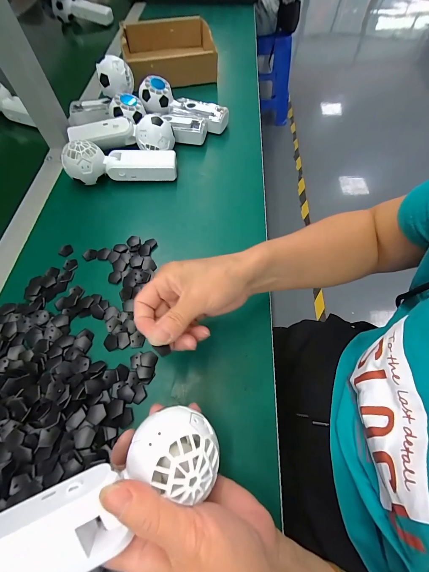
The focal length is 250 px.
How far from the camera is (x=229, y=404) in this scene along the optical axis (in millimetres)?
271

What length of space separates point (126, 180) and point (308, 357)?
0.396 metres

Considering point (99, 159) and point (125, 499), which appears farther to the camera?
point (99, 159)

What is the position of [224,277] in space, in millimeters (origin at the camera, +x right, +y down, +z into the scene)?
(9, -8, 224)

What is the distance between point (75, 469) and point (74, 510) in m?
0.103

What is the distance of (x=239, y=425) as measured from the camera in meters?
0.261

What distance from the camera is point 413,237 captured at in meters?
0.245

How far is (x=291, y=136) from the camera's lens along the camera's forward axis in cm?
171.1

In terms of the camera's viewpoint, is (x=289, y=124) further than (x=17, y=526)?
Yes

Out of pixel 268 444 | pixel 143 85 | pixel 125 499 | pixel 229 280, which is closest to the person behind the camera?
pixel 125 499

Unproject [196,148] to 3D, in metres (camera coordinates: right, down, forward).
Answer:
(-0.033, -0.250, 0.464)

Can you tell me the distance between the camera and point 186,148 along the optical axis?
466 mm

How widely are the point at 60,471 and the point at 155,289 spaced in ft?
0.586

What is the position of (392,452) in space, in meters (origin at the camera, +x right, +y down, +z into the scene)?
(0.129, 0.121, 0.185)

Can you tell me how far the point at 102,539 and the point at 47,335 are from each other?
0.707ft

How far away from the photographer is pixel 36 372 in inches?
10.96

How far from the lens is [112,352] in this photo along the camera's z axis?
0.958 ft

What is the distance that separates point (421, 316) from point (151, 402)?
10.14 inches

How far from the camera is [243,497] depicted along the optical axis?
0.185 meters

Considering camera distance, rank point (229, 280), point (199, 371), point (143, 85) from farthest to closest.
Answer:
point (143, 85) → point (199, 371) → point (229, 280)

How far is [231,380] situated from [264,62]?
6.592 feet

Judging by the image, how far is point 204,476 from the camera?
162mm
